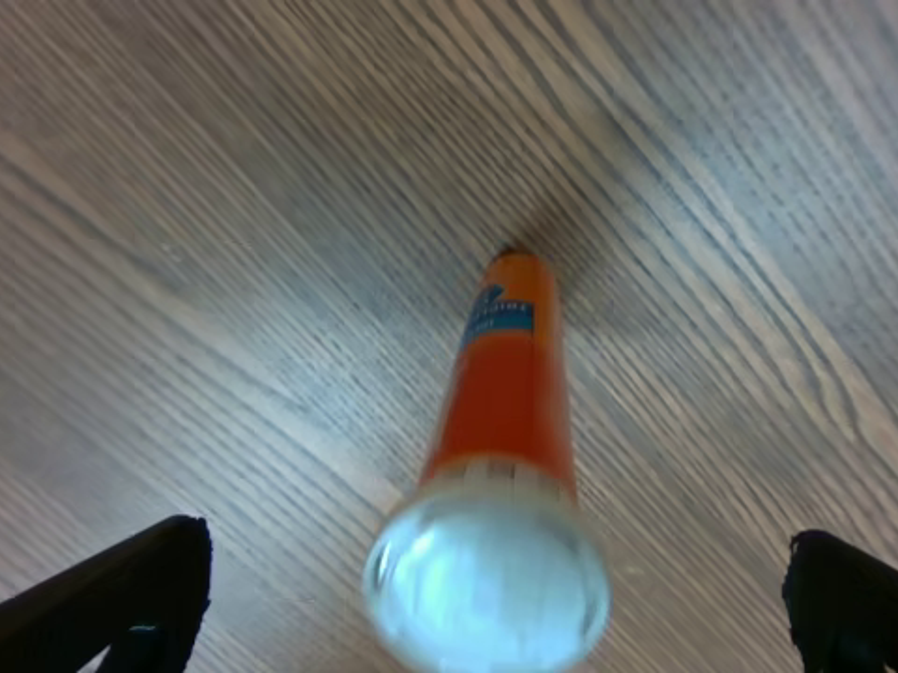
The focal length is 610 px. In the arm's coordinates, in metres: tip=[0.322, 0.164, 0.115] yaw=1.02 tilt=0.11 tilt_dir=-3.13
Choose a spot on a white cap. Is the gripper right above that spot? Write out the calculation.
White cap: pixel (487, 586)
Where the gripper would land: (490, 552)
Offset right in the image ~ 0.000 m
Offset up in the image ~ 0.005 m (as if seen from straight overhead; perspective puts the point's pixel below the landing spot)
Image right, in the arm's axes = (cos(yaw), sin(yaw)) = (cos(1.02), sin(1.02)) = (0.523, 0.852)
Image up, in the arm's axes = (-sin(yaw), cos(yaw)) = (-0.852, 0.523)
Move = offset right * image right + offset up * image up = 0.000 * (0.523, 0.852) + 0.005 * (-0.852, 0.523) = (-0.004, 0.003) m
New position = tip + move = (0.322, 0.164) + (-0.004, 0.003) = (0.318, 0.167) m
Length of the move = sqrt((-0.004)**2 + 0.003**2) = 0.005 m
Lined up (within 0.02 m)? 0.005 < 0.02, so yes
